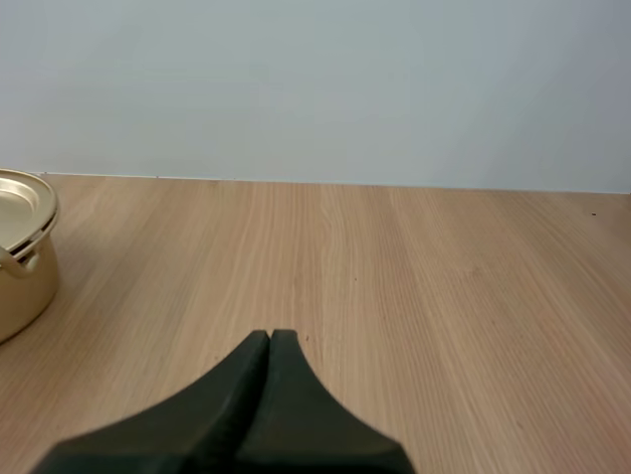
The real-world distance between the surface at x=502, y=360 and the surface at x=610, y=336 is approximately 3.9 inches.
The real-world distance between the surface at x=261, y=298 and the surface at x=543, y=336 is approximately 8.6 inches.
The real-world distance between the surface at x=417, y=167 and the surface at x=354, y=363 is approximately 11.6 inches.
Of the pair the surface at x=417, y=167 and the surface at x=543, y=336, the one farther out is the surface at x=417, y=167.
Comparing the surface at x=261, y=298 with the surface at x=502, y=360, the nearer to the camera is the surface at x=502, y=360.
